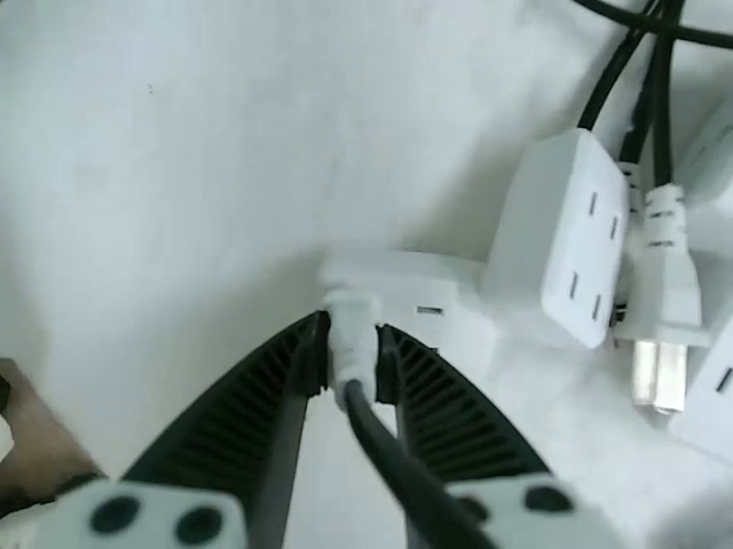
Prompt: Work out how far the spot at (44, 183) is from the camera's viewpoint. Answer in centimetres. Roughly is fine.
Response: roughly 14 centimetres

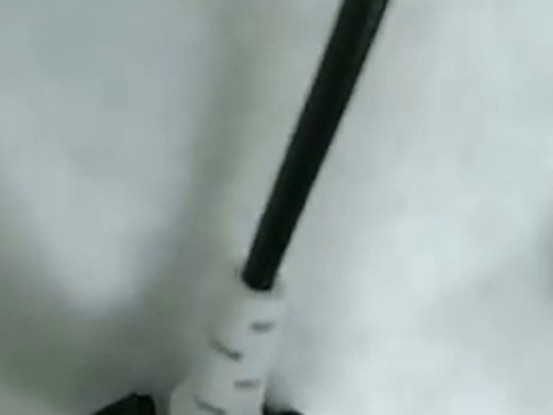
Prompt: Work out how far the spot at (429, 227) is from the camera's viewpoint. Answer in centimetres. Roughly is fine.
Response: roughly 11 centimetres

